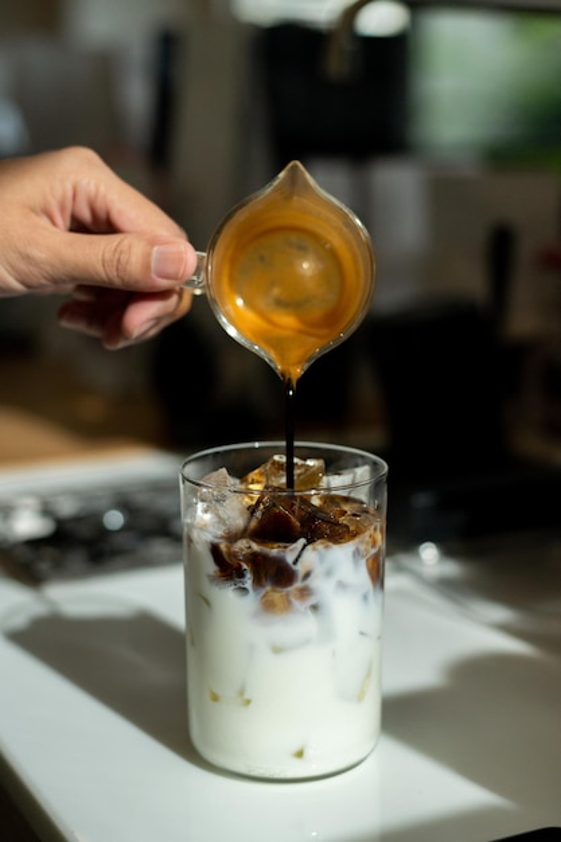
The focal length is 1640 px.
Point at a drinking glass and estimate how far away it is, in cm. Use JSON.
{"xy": [283, 605], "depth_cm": 57.0}
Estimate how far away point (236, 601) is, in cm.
57.5
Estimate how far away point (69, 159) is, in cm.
71.5
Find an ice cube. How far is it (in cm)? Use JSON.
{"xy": [279, 474], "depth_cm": 61.6}
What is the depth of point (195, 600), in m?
0.590
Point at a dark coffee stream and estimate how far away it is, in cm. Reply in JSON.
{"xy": [289, 431], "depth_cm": 60.0}
